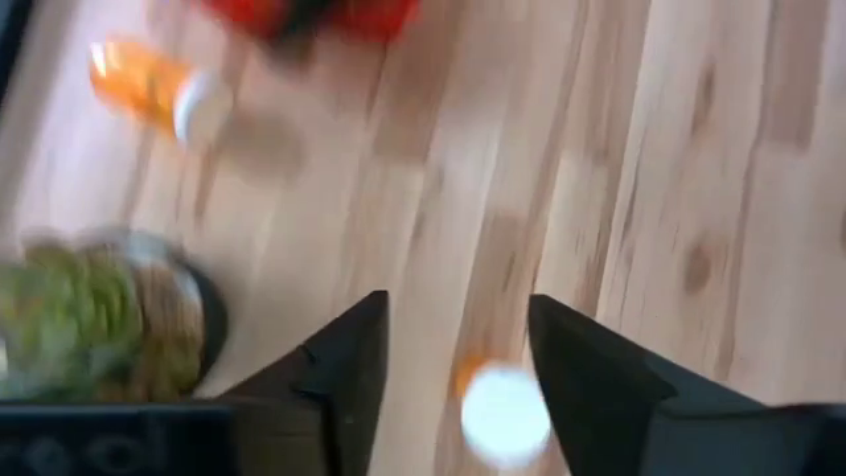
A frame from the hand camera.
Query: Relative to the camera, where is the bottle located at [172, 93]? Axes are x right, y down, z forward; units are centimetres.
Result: (-14.6, -8.5, 24.4)
